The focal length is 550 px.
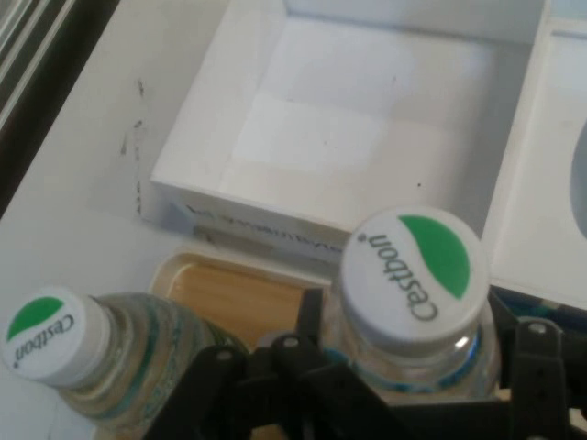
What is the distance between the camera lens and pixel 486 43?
16.04 inches

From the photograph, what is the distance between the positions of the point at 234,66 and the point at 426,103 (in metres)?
0.140

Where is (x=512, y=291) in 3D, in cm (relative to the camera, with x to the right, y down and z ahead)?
(10.5, 3.5, 26.8)

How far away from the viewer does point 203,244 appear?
0.399 m

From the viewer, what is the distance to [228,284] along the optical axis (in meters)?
0.379

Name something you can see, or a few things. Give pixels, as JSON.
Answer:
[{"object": "clear plastic water bottle", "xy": [413, 294]}]

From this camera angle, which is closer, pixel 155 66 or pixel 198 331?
pixel 198 331

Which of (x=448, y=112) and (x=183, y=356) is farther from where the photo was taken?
(x=448, y=112)

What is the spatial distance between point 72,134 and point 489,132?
0.326m

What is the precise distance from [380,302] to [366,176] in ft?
0.875

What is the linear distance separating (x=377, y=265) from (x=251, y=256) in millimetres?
257

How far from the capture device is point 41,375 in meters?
0.178

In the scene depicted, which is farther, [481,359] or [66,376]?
[66,376]

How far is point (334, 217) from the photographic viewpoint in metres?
0.382

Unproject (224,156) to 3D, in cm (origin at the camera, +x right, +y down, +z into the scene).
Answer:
(-5.1, -4.6, 40.2)

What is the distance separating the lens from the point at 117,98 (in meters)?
0.466

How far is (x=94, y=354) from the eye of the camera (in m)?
0.188

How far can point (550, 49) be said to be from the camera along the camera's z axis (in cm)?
31.5
